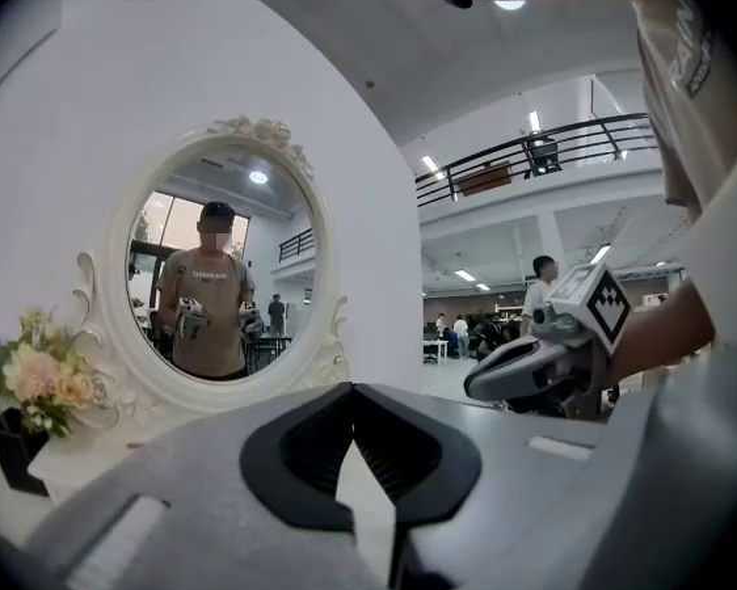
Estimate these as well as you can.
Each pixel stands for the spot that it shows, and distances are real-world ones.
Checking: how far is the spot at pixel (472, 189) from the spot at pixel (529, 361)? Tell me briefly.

Roughly 3.74 m in a straight line.

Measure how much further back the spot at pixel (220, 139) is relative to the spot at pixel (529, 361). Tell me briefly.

Approximately 0.16 m.

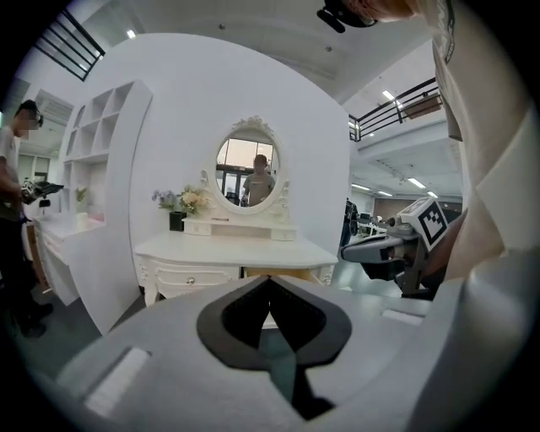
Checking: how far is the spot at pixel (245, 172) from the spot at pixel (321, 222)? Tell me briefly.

Roughly 0.77 m in a straight line.

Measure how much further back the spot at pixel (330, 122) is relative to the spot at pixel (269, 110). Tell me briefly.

Approximately 0.15 m.

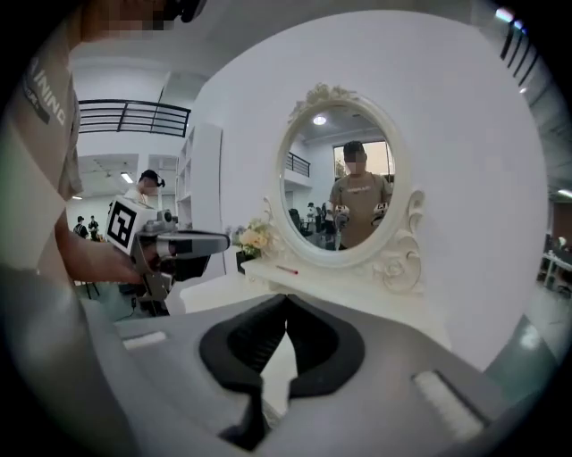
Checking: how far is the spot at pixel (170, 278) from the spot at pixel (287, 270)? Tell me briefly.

Roughly 0.48 m in a straight line.

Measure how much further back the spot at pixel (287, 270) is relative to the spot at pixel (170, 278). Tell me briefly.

Approximately 0.42 m.

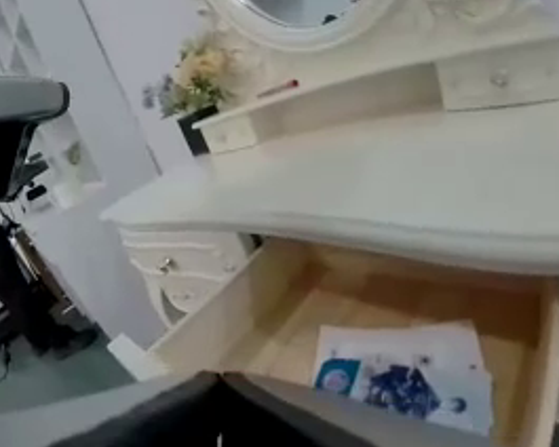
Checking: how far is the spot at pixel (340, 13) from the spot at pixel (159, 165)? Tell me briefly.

Roughly 1.07 m in a straight line.

